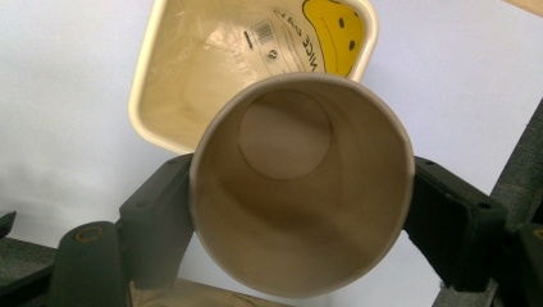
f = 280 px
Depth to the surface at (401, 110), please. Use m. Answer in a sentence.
The surface at (401, 110) lies at roughly 0.372m from the camera.

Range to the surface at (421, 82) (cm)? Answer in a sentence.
The surface at (421, 82) appears at a camera distance of 36.3cm.

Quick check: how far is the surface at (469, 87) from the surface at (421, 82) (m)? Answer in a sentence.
A string stretched from the surface at (469, 87) to the surface at (421, 82) would measure 0.068m.

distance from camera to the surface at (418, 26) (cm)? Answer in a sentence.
From the lens, the surface at (418, 26) is about 34.4cm away.

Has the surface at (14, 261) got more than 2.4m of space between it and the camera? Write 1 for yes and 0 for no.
0

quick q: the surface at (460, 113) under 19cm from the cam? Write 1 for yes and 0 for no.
0

